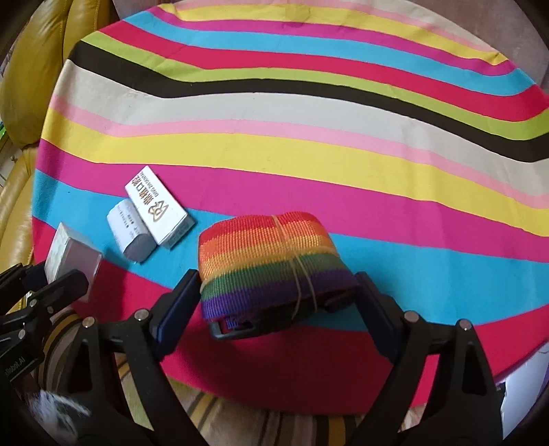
Can you tell if the surface at 253,90 is more than 420 millimeters away from the camera? Answer: nope
Determine the additional camera distance of the surface at 139,221 over the surface at 173,361. (in mm) Just the number. Answer: 31
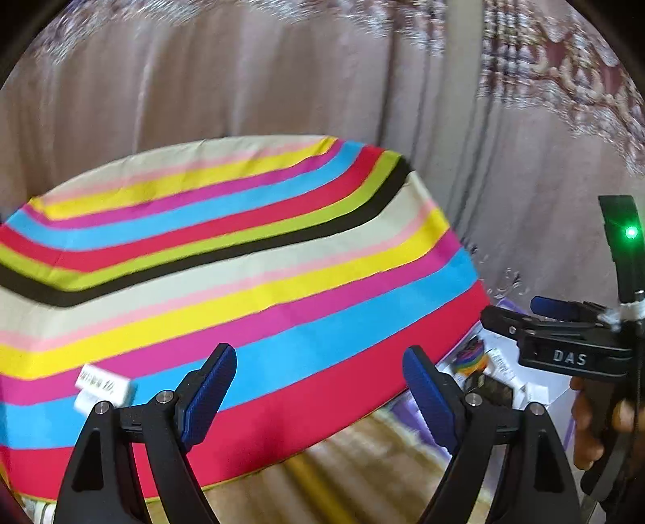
Can you tell if the surface at 488,322 is more than 400 millimeters away from the camera? Answer: nope
Determine the additional camera distance of the surface at 460,190 over the surface at 312,261. (in mm) Just the number. Answer: 469
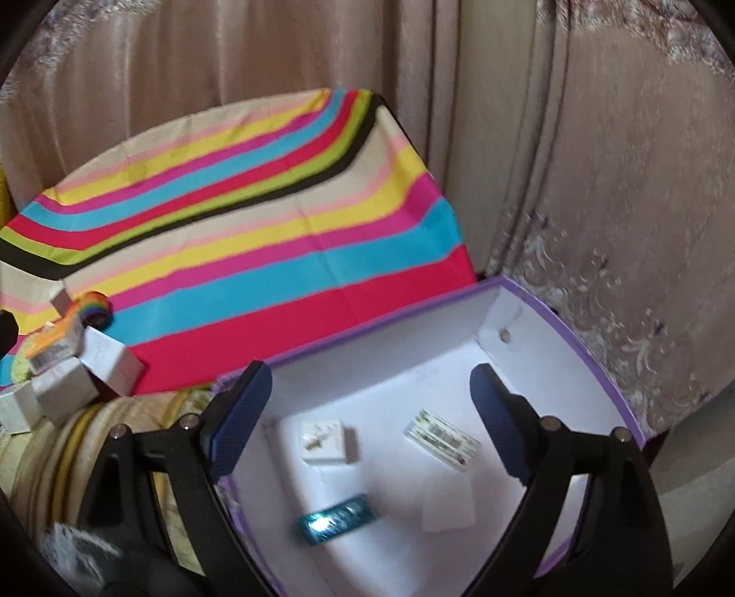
Can you tell if the surface at 246,308 is more than 100 millimeters away from the camera? Answer: yep
Determine the additional camera distance of the surface at 468,424 over the surface at 138,376. (in mm) Just the number. Answer: 86
